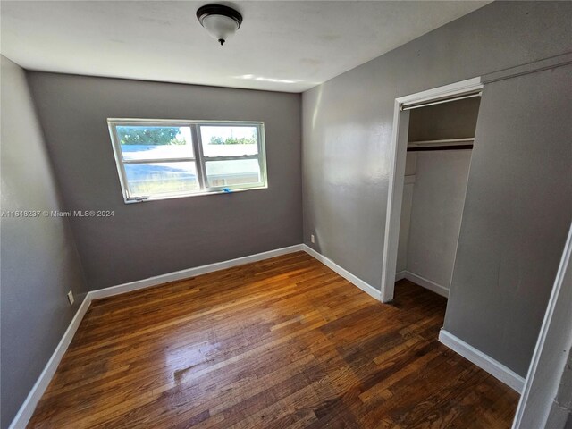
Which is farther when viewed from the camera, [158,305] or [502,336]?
[158,305]

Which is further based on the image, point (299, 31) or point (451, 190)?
point (451, 190)

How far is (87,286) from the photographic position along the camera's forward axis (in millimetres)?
2545

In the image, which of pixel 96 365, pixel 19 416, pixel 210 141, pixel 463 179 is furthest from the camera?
pixel 210 141

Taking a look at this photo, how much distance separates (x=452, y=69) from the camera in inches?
60.3

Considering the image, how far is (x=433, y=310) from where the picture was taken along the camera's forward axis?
2.24 metres

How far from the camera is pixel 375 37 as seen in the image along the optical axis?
165cm

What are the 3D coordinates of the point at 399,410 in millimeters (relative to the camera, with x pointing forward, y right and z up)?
(1387, 701, -1206)

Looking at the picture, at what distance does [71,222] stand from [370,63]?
11.2 ft

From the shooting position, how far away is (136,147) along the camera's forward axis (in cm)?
255

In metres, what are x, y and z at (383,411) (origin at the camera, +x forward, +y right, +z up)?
(1.39, 0.60, -1.21)

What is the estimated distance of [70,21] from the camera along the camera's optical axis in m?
1.32

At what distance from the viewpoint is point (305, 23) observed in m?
1.45

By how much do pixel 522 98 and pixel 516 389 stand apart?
70.8 inches

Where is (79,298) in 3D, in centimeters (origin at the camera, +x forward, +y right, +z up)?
(235, -214, -87)

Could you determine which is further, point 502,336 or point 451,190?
point 451,190

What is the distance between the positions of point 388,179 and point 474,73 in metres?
0.92

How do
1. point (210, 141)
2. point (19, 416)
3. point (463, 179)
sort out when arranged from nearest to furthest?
point (19, 416), point (463, 179), point (210, 141)

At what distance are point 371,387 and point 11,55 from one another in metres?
3.57

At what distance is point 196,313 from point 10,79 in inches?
96.7

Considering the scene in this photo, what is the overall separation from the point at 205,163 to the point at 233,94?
94 centimetres

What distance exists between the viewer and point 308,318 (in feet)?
7.22

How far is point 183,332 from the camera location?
2.10 metres
